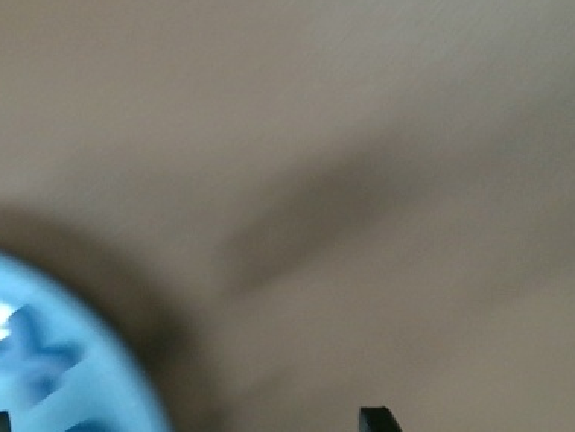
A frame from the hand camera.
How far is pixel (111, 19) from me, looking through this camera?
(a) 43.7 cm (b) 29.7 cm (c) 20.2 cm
c

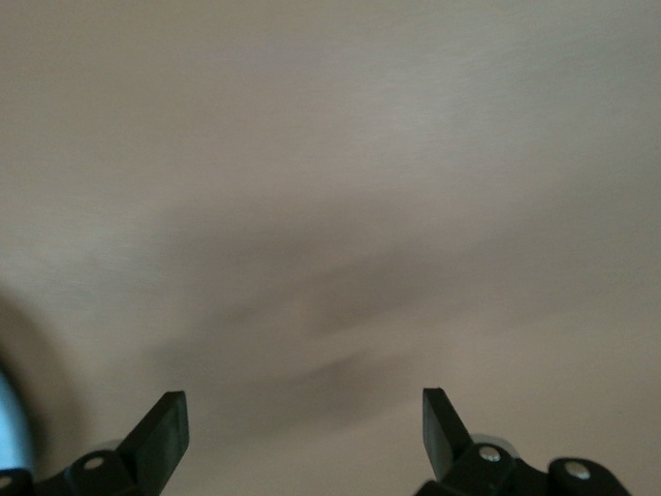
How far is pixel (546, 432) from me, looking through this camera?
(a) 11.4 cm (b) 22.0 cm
b

